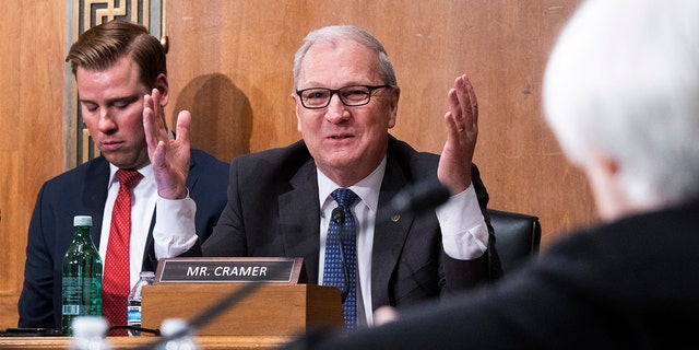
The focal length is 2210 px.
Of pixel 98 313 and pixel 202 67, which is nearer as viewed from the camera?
pixel 98 313

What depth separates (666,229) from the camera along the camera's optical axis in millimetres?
1466

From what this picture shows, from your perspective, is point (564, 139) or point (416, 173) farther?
point (416, 173)

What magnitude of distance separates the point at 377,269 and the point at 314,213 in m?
0.37

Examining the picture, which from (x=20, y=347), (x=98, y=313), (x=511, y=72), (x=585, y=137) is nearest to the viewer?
(x=585, y=137)

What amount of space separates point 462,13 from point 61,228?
1472mm

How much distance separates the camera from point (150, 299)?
177 inches

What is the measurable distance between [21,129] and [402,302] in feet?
9.54

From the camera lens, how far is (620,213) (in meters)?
1.61

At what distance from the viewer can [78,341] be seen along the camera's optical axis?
4055mm

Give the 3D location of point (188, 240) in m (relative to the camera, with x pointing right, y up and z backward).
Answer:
(-0.40, -0.16, -5.47)

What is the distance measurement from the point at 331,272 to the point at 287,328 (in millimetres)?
1048

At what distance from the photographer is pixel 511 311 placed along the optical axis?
4.80 ft

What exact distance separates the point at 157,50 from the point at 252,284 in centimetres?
507

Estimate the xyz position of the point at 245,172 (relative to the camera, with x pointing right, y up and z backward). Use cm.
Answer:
(-28, 1, -593)

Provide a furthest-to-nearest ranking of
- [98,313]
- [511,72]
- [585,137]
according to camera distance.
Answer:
[511,72], [98,313], [585,137]

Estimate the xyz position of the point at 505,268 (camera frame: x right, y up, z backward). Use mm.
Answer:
(412, -247, -5859)

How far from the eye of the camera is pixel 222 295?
445 cm

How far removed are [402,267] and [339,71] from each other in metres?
0.69

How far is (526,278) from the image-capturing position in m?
1.50

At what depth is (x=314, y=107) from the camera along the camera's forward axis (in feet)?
19.0

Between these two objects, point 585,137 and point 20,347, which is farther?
point 20,347

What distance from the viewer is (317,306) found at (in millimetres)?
4387
